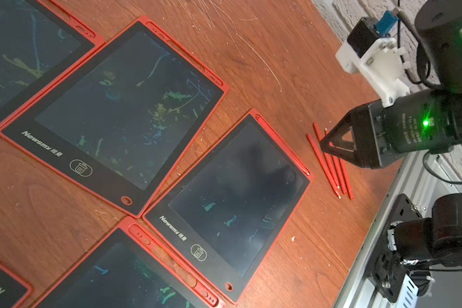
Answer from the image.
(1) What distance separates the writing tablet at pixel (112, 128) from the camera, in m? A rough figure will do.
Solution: approx. 0.27 m
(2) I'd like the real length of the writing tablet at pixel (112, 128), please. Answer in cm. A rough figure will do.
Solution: approx. 22 cm
